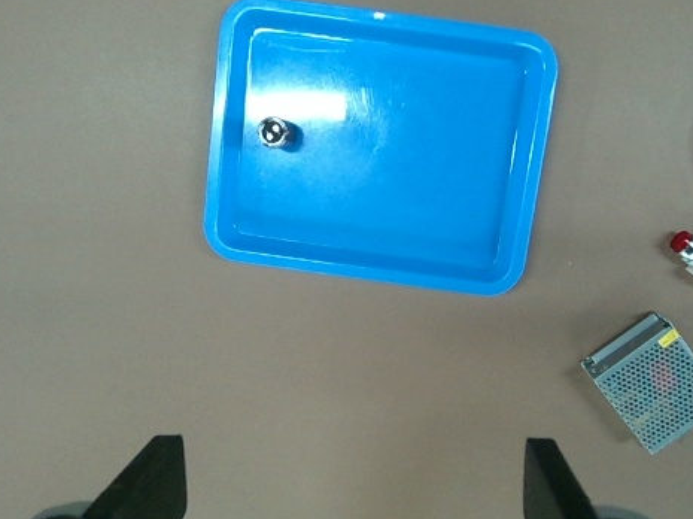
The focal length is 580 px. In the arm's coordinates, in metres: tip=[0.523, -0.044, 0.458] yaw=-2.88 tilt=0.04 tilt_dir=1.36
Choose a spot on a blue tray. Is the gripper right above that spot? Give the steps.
Blue tray: pixel (356, 272)
Where the gripper would land: (389, 257)
Offset right in the picture ≈ -0.034 m
Offset up in the picture ≈ -0.013 m
Picture right, in the arm's axes = (cos(yaw), sin(yaw)) = (cos(-2.88), sin(-2.88)) = (-0.966, -0.259)
Picture up, in the arm's axes = (-sin(yaw), cos(yaw)) = (0.259, -0.966)
Move = offset right × picture right + offset up × picture up = -0.034 × (-0.966, -0.259) + (-0.013) × (0.259, -0.966) = (0.029, 0.021) m
Goal = tip + move = (0.523, -0.044) + (0.029, 0.021) = (0.552, -0.023) m
Distance to move = √(0.029² + 0.021²) = 0.036 m
Lined up (within 0.02 m)? 0.036 ≥ 0.02, so no
